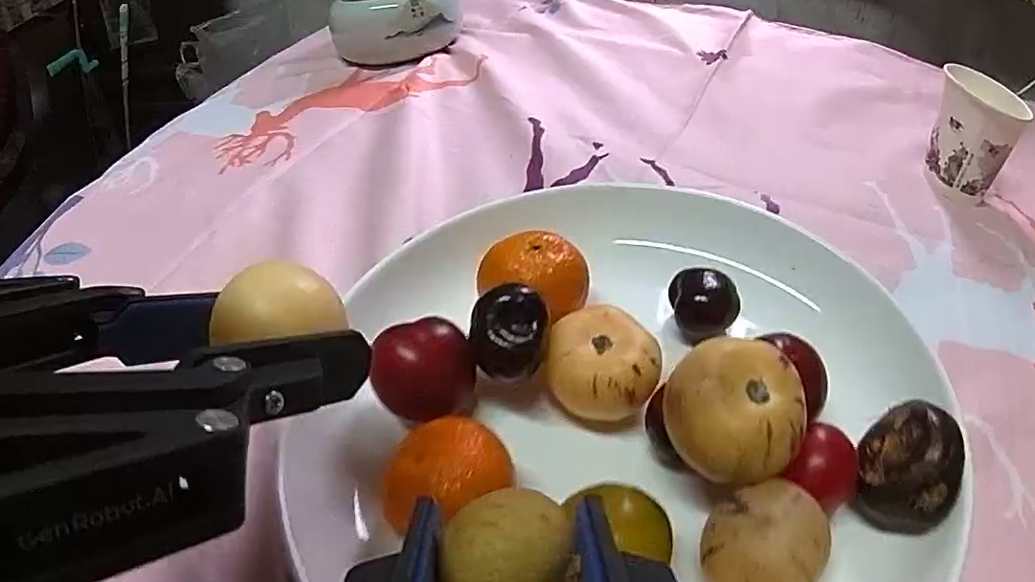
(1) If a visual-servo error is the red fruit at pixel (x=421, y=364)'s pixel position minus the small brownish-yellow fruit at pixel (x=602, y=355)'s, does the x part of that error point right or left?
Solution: Left
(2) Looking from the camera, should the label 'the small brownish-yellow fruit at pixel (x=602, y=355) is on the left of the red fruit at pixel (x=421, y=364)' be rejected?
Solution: Yes
